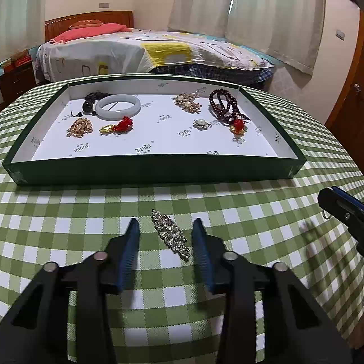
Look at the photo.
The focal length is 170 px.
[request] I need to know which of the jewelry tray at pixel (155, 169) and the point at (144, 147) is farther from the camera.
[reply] the point at (144, 147)
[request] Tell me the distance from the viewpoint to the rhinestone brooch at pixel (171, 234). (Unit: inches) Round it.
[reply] 5 in
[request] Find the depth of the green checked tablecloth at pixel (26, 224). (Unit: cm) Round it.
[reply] 10 cm
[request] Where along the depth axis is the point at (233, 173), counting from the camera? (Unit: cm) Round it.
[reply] 16 cm
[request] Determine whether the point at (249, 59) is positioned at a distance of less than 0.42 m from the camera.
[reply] no
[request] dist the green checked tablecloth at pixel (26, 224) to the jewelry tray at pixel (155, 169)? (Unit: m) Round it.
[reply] 0.13 m
